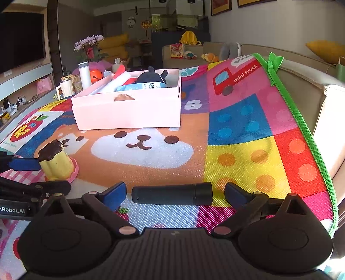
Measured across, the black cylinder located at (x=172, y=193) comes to 1.9 centimetres.
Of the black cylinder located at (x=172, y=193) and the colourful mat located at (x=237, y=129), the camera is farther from the colourful mat.
